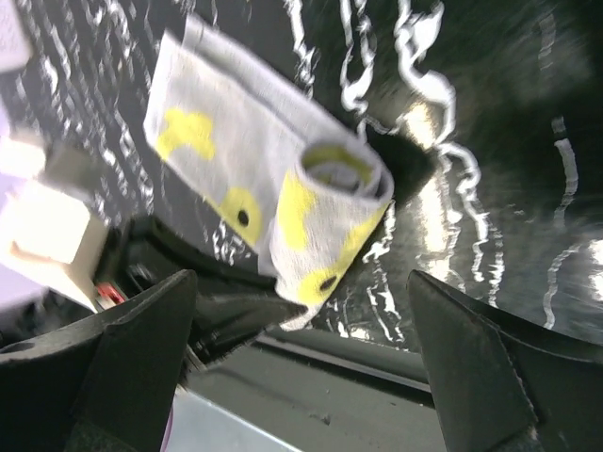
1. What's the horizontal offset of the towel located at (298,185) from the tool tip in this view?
Just about 0.2 cm left.
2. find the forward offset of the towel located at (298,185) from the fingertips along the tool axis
The towel located at (298,185) is 6.8 cm ahead.
